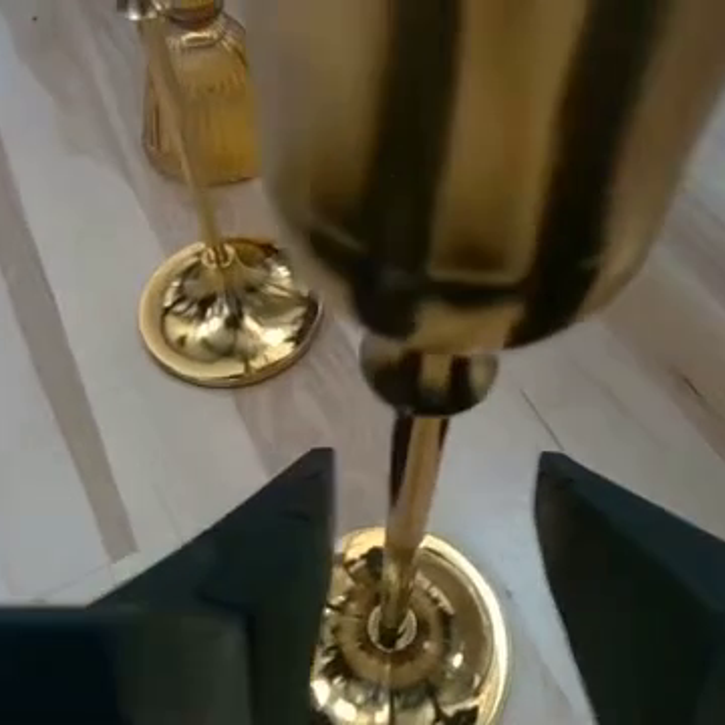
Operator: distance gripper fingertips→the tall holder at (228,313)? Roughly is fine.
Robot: 14 cm.
